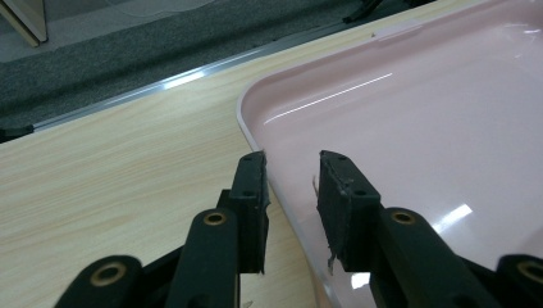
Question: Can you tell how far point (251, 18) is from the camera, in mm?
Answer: around 1264 mm

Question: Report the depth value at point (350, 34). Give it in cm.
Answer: around 30.6 cm

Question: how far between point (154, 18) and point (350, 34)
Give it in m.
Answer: around 1.261 m

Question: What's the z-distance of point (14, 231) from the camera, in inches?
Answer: around 8.2 in

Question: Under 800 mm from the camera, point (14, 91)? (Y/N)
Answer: N

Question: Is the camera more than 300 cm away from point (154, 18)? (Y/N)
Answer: N

